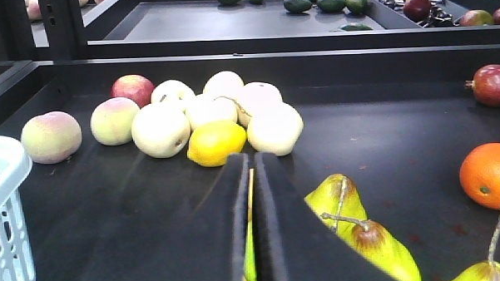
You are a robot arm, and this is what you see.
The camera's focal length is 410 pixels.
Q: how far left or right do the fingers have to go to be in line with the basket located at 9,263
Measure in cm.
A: Left: 20.9 centimetres.
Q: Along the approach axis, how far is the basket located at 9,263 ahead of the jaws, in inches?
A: 7.3 inches.
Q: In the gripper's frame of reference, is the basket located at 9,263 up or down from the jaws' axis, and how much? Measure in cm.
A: Down: 21.1 centimetres.
